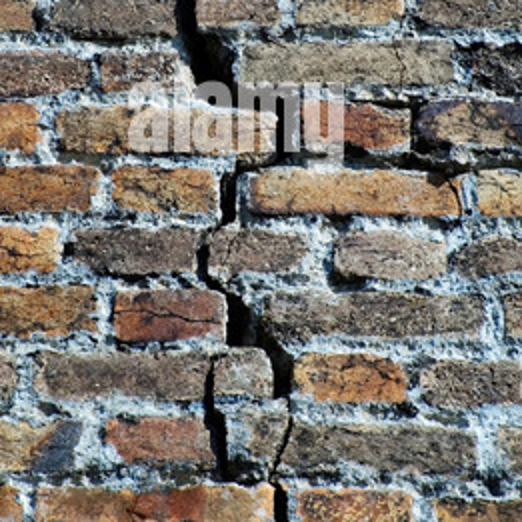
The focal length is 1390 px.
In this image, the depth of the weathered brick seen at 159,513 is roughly 1.29 m.
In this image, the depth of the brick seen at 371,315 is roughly 1.32 m.
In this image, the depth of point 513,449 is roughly 1.30 m.
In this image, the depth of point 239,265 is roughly 1.33 m.
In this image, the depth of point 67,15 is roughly 1.37 m.
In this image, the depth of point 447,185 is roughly 1.35 m.
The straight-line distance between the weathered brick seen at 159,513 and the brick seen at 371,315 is 0.27 m.
